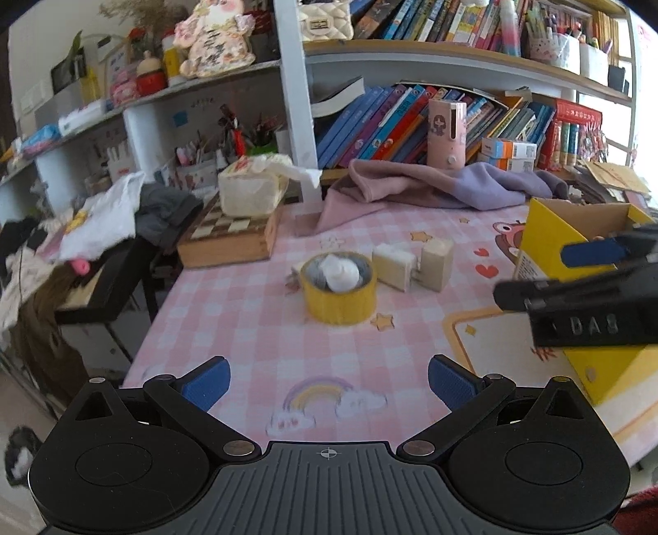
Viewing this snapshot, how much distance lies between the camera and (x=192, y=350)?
32.4cm

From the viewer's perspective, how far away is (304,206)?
0.614 m

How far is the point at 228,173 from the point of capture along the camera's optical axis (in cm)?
43.9

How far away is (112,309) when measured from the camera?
42.4 cm

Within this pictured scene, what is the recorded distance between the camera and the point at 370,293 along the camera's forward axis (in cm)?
32.9

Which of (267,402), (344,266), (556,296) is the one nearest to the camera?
(556,296)

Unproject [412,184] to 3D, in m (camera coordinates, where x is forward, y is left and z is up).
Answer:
(0.545, -0.153, 0.187)

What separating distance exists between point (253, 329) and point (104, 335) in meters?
0.994

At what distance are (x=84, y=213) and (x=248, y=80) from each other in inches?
22.28

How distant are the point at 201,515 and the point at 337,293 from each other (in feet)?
0.917

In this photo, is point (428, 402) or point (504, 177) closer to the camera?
point (428, 402)

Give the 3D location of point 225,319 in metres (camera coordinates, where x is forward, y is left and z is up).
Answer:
(0.364, 0.130, -0.043)

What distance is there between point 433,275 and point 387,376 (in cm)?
14.5

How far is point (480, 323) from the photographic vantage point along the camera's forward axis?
1.036ft

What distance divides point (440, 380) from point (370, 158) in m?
0.636

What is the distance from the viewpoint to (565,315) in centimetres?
10.2

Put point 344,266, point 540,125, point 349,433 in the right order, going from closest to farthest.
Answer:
point 349,433, point 344,266, point 540,125

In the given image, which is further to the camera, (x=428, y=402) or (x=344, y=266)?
(x=344, y=266)

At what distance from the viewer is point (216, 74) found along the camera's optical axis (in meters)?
0.470

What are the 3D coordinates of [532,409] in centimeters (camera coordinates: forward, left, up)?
(6.6, -5.5, -3.4)

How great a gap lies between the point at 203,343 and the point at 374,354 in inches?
7.67

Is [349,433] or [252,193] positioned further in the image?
[252,193]

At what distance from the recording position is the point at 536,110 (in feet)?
1.929
